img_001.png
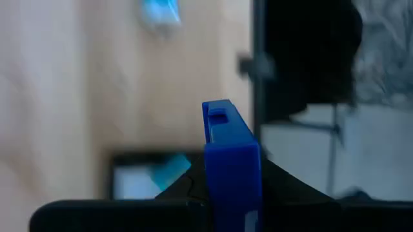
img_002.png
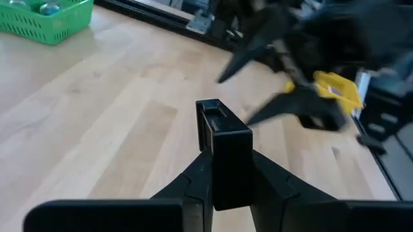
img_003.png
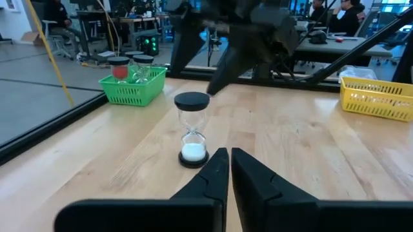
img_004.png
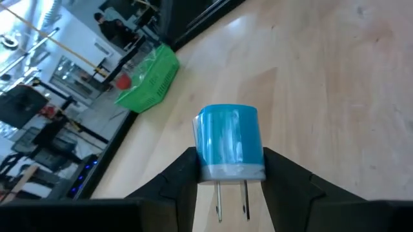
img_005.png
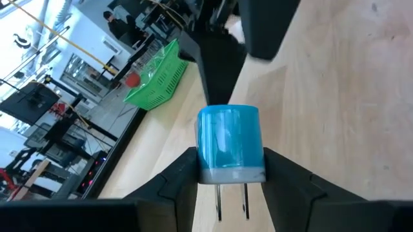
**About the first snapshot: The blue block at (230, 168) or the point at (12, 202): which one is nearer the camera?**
The closer one is the blue block at (230, 168).

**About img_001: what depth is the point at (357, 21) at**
It's 463 mm away.

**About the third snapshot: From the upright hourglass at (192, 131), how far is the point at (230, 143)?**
~93 mm

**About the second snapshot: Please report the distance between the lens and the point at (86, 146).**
About 246 mm.

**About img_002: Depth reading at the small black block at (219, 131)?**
That's 86 mm.

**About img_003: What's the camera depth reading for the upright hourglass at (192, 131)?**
Depth: 287 mm.

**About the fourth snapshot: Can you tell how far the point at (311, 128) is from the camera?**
Depth: 148 mm.

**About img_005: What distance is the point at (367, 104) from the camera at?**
134 mm.

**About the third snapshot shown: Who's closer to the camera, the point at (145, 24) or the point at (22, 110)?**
The nearer one is the point at (22, 110).

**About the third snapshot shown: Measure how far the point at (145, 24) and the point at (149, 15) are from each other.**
It comes to 201 mm.

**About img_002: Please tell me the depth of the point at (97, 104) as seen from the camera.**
296 mm or so.

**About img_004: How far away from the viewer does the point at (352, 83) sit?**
147 mm or so.

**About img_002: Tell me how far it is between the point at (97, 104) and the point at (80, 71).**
My estimate is 86 mm.

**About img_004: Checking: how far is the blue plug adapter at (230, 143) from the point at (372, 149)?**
Approximately 86 mm.

